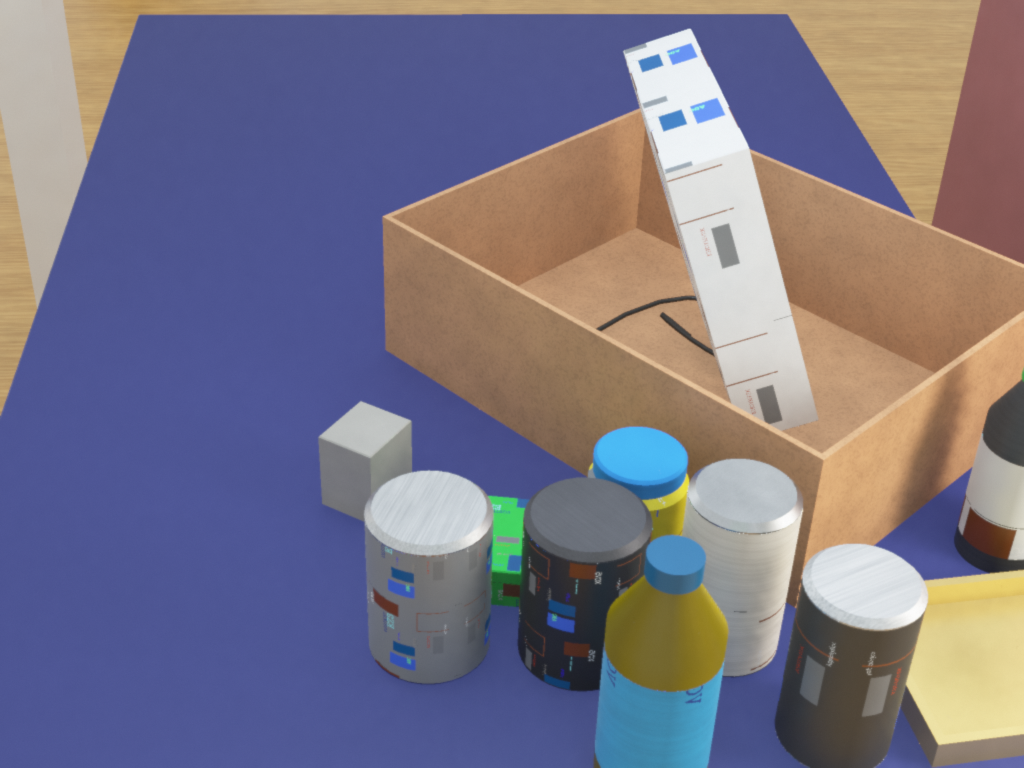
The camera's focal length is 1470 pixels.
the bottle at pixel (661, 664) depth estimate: 0.739 metres
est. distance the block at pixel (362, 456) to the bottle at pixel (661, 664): 0.297 metres
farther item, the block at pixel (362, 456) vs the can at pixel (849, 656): the block
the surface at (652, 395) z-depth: 0.958 metres
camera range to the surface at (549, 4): 3.483 metres
